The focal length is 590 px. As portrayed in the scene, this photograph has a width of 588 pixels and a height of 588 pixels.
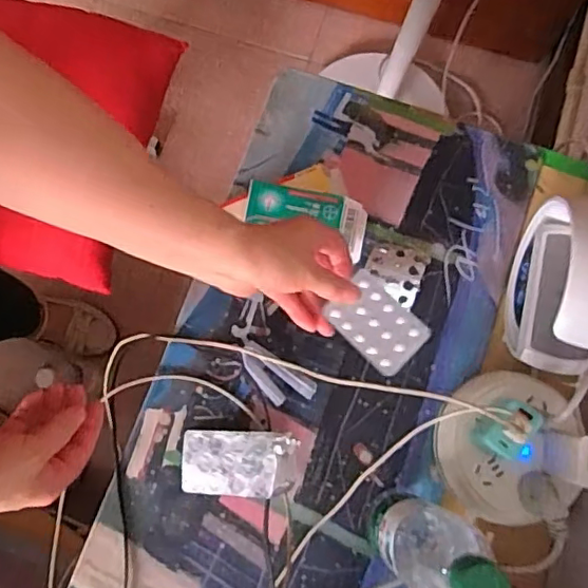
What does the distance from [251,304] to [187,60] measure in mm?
979

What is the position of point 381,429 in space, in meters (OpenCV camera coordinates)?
(0.082, 0.129, 0.590)

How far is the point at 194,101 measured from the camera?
138.5cm

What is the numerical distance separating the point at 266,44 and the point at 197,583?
1.14 meters

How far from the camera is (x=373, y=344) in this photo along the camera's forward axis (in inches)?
20.80

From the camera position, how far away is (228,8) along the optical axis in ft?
4.40

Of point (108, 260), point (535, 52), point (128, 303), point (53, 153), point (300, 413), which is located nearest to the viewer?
point (53, 153)

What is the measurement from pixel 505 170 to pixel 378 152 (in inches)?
5.31

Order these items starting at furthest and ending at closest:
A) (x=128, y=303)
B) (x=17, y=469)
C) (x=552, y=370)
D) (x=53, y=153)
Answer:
(x=128, y=303), (x=552, y=370), (x=17, y=469), (x=53, y=153)

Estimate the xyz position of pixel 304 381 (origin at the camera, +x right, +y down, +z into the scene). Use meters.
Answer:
(0.007, 0.082, 0.574)

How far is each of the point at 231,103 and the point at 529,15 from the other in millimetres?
668

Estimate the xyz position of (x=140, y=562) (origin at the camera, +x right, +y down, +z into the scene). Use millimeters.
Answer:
(-146, 249, 557)

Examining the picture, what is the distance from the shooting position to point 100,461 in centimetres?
122.4

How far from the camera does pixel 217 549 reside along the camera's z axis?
1.863ft

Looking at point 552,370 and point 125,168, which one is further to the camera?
point 552,370

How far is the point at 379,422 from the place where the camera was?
592 mm

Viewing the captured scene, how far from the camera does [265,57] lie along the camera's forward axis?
134.1 cm

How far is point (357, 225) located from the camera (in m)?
0.58

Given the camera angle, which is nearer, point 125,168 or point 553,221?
point 125,168

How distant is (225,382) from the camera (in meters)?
0.59

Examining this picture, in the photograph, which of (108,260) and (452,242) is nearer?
(452,242)

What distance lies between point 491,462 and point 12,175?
452 mm

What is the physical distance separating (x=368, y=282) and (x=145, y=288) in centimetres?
73.4
